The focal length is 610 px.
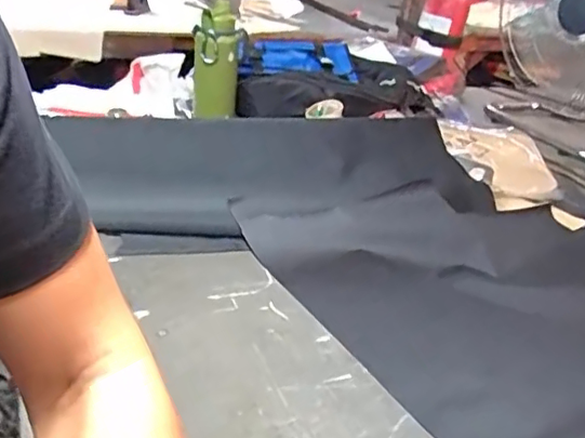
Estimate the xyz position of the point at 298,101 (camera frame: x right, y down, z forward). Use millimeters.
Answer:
(15, -277, 1429)

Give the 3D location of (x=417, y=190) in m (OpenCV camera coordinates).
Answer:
(0.228, -0.051, 1.110)

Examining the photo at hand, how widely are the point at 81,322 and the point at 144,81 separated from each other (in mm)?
1921

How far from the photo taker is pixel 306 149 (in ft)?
4.31

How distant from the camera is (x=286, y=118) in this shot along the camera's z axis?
4.554 ft

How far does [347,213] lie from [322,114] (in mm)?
343

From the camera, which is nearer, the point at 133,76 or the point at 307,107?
the point at 307,107

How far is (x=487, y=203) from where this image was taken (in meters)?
1.15

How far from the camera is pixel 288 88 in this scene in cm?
146.9

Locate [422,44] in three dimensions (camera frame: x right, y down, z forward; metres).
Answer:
(0.435, -0.584, 2.047)

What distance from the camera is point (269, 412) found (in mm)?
656

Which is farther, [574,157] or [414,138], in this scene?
[574,157]

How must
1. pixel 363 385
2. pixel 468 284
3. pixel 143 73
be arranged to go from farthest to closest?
pixel 143 73
pixel 468 284
pixel 363 385

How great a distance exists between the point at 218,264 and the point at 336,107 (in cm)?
58.9

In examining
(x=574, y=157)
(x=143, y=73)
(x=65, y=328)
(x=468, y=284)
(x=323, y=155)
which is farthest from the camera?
(x=143, y=73)

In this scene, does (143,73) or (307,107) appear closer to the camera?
(307,107)

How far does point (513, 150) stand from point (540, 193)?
197 mm

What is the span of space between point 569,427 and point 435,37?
1540mm

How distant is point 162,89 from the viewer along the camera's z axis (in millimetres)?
2121

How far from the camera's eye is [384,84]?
1.62m

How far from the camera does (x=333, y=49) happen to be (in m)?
1.70

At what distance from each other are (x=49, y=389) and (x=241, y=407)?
36.5 cm

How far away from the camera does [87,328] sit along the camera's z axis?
0.31m
